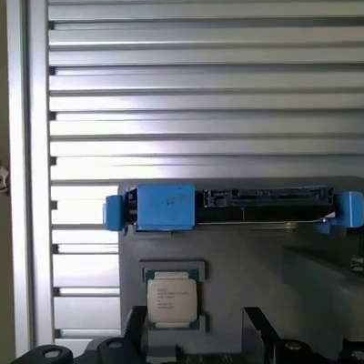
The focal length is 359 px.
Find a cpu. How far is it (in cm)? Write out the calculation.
Location: (171, 299)
Endpoints: (172, 271), (172, 328)
Size in pixels = 328 − 271 = 57 px
Actual size ≈ 4.8 cm
Distance = focal length × actual size / size in pixels = 359 × 4.8 / 57 = 30.2 cm
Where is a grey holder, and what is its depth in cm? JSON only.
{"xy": [240, 265], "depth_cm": 31.3}
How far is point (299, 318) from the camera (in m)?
0.314
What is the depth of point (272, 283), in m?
0.313
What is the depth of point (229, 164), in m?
0.317
